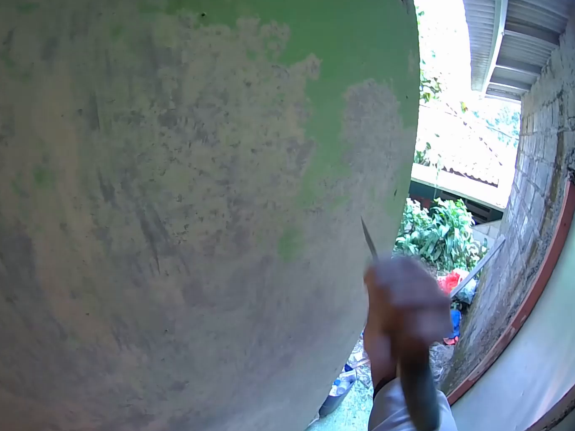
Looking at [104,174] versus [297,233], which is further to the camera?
[297,233]

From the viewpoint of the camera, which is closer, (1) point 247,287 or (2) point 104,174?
(2) point 104,174

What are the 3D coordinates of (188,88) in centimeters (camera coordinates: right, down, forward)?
(-5.8, -8.0, 13.8)

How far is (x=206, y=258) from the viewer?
0.632 ft

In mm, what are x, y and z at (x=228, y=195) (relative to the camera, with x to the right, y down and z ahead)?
(-43, -15, 187)

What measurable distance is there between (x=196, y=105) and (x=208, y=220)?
83 millimetres

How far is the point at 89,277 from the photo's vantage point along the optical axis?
0.129 metres

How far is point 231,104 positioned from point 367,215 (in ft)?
0.805

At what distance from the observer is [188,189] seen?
0.534 feet

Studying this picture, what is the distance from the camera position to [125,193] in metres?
0.133

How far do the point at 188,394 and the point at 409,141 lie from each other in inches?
18.95

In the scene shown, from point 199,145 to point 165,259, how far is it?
8.5 centimetres

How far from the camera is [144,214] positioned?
146 millimetres

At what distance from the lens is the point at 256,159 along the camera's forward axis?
193 millimetres

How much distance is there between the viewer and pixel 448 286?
246.0cm

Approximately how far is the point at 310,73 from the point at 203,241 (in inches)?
6.58

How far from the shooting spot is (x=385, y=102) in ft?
0.943

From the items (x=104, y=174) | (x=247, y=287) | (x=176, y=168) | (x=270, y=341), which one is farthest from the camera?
(x=270, y=341)

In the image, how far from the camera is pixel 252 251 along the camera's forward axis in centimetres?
22.4

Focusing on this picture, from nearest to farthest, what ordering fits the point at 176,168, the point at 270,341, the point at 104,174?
1. the point at 104,174
2. the point at 176,168
3. the point at 270,341

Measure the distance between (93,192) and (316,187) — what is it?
0.639ft

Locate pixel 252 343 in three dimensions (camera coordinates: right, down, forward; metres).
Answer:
(-0.037, 0.155, 0.283)
